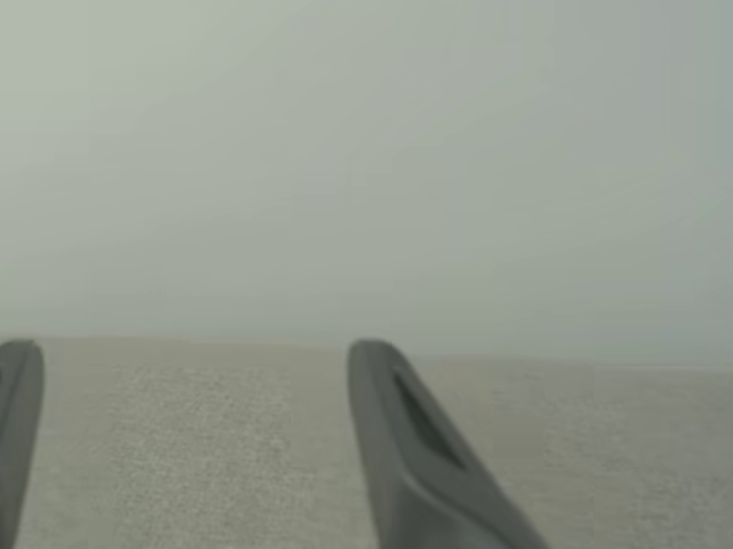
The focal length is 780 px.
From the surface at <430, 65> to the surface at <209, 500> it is 371 millimetres.
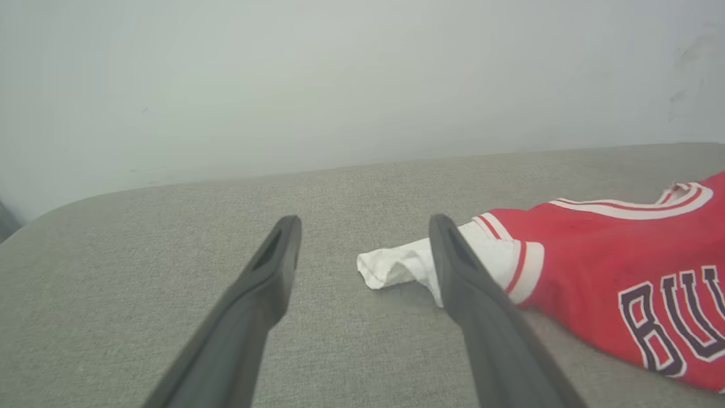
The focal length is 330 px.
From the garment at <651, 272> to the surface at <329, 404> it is 231 millimetres.
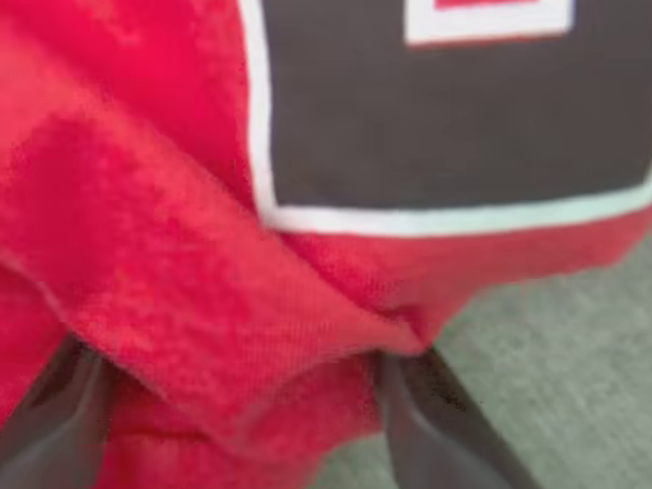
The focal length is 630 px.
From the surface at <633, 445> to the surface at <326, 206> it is 67 millimetres.
